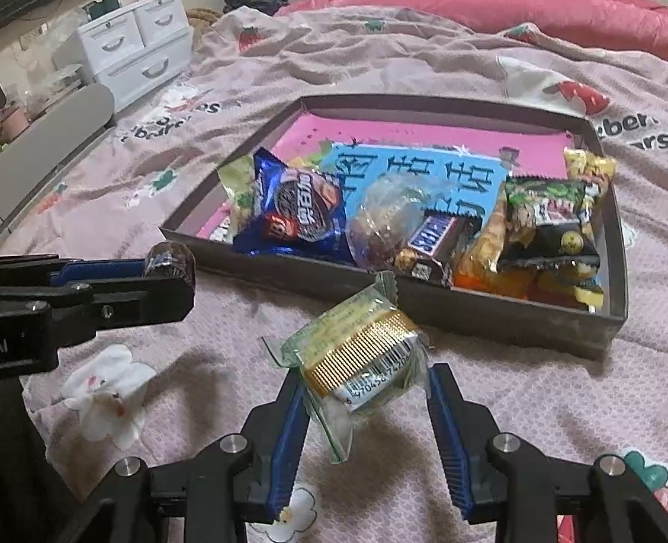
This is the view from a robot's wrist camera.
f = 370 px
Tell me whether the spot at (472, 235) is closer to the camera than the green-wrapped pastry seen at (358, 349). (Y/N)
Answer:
N.
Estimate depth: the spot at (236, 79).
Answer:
That's 52.9 cm.
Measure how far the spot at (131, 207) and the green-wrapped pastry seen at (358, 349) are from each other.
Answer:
35.4 cm
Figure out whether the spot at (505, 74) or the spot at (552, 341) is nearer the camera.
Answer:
That would be the spot at (552, 341).
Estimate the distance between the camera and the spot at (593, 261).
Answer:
13.9 cm from the camera.
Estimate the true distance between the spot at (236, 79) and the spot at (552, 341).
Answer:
Estimated: 58.2 cm.
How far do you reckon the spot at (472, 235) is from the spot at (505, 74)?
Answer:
That's roughly 28.3 cm.
